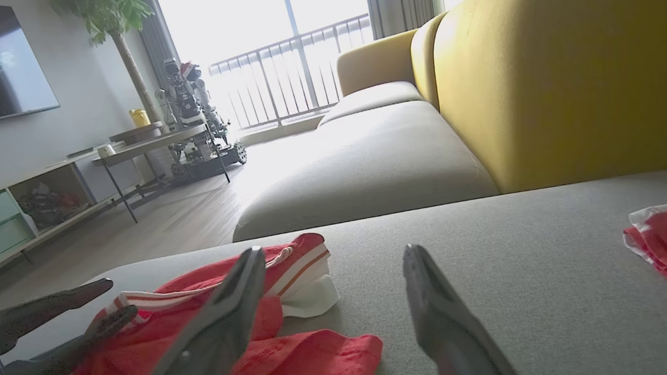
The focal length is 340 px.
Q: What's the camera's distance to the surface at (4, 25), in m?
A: 2.414 meters
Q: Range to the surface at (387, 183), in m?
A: 0.701 meters
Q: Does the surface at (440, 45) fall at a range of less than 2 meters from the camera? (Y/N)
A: Y
